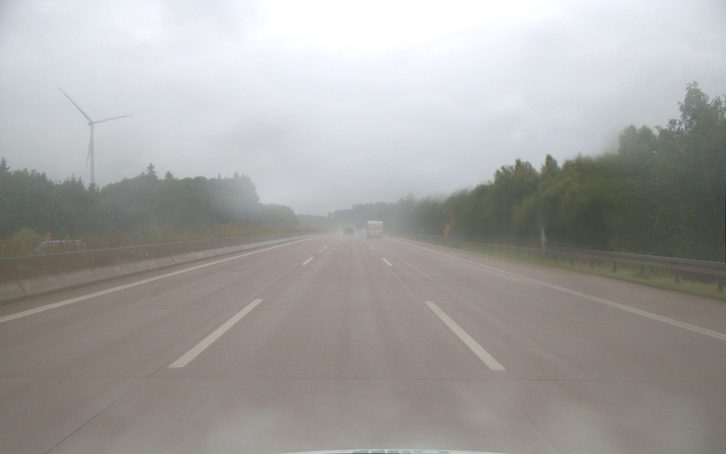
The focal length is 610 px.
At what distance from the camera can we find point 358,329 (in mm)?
9072

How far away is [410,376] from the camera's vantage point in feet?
20.6

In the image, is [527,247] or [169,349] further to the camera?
[527,247]

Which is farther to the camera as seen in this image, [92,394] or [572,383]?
[572,383]

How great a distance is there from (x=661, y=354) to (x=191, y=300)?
8.78 metres

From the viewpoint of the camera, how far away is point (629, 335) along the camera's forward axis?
8702mm

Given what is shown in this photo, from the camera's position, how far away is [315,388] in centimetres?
569

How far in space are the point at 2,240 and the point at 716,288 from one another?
1629cm

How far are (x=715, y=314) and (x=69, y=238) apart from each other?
47.0 feet

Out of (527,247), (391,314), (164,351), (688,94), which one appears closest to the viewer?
(164,351)

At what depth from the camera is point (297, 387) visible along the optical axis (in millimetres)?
5816

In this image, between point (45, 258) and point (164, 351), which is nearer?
point (164, 351)

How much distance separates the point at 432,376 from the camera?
627 cm

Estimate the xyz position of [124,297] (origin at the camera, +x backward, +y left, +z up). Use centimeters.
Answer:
(-1267, 507, -146)

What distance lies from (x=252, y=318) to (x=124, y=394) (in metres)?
4.68

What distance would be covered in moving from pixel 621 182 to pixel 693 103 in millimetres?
8379

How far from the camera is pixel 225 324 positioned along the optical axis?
9.33 meters

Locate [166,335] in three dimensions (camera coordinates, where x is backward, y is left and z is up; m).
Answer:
(-8.27, 2.74, -1.44)

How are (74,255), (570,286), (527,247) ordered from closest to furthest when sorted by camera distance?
(74,255) < (570,286) < (527,247)

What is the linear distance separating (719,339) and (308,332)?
19.3 feet

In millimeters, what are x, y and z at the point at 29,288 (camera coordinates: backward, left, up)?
(-12497, 6950, -1264)

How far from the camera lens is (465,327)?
30.6 ft

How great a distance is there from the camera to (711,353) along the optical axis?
741cm
